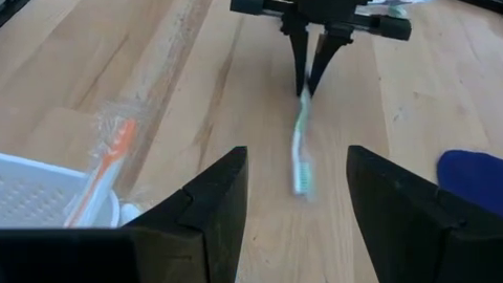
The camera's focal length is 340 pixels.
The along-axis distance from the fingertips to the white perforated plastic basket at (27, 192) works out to 0.063 meters.
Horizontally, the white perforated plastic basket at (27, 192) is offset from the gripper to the left.
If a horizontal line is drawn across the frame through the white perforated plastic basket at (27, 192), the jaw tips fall above it.
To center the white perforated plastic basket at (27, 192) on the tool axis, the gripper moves 0.144 meters to the left and 0.059 meters down.
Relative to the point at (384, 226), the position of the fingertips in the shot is higher.
